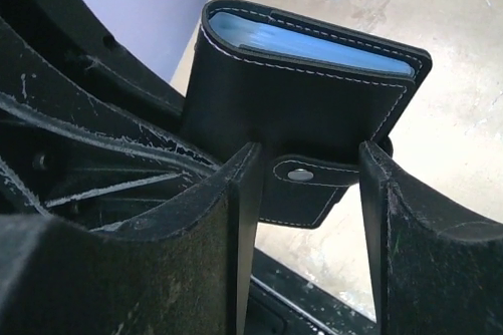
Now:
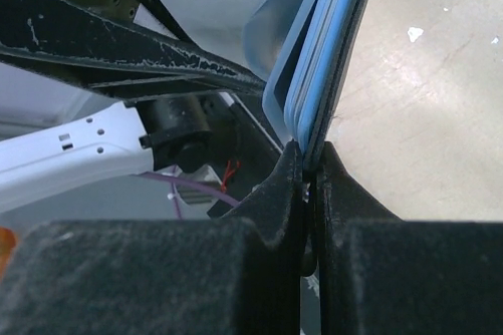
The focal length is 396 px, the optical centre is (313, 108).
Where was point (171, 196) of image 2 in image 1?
out of view
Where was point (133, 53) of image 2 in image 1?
moved
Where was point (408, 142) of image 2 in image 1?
hidden
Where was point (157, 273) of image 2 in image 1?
on the gripper
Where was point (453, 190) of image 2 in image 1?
hidden
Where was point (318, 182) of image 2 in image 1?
on the gripper
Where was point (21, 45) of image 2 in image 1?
moved
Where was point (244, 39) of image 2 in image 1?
hidden
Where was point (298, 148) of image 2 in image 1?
on the gripper
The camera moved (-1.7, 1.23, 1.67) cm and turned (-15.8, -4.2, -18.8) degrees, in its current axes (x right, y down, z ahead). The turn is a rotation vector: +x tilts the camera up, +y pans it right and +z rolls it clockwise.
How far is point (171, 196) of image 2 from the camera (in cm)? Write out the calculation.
In image 1: out of view, so can't triangulate
Depth ≈ 54.1 cm
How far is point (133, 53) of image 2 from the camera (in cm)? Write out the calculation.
In image 1: it moved, so can't triangulate
Depth ≈ 12.8 cm
